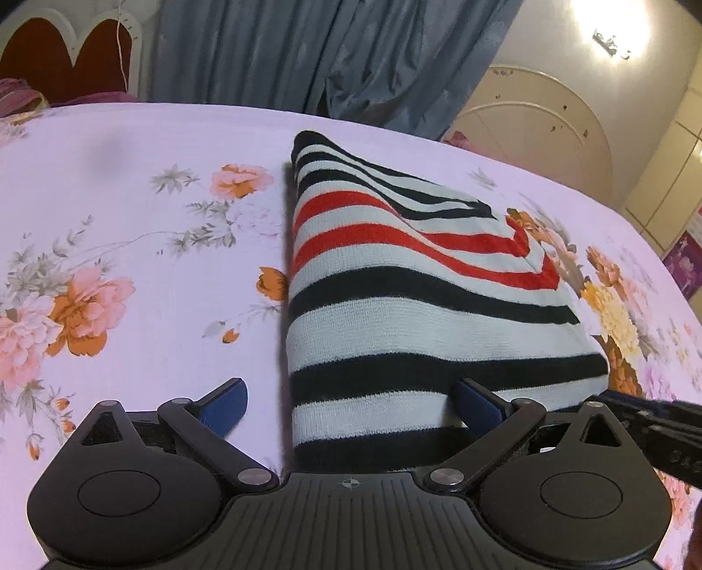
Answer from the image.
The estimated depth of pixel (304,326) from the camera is 0.147 meters.
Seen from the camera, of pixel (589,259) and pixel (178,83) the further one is pixel (178,83).
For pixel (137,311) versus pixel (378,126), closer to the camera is pixel (137,311).
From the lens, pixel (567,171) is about 1.557 meters away.
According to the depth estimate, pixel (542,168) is 1.552 meters from the camera.
